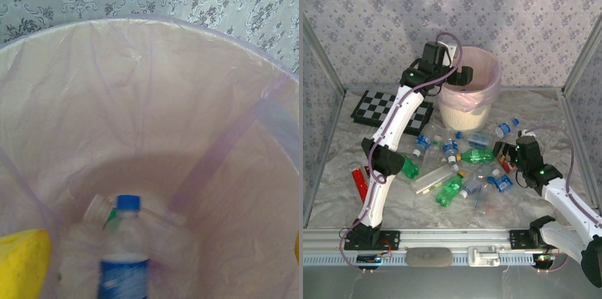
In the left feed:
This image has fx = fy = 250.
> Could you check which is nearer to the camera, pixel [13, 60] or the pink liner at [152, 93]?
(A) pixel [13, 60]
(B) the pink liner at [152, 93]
A
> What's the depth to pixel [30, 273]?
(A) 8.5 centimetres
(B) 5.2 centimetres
A
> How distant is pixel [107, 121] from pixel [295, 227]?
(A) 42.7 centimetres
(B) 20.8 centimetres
B
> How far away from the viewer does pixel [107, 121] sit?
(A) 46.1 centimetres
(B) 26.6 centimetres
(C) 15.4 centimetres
B
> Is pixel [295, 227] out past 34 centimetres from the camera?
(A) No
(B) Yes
A
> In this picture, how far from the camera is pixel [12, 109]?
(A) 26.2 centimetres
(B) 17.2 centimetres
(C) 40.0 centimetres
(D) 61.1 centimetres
B
